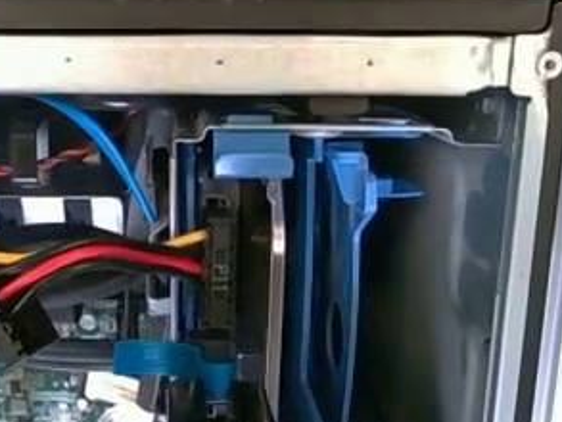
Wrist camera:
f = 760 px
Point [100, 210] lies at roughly 21.3 cm from the camera.
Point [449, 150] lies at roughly 19.4 cm from the camera.
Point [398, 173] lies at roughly 20.9 cm from the camera.
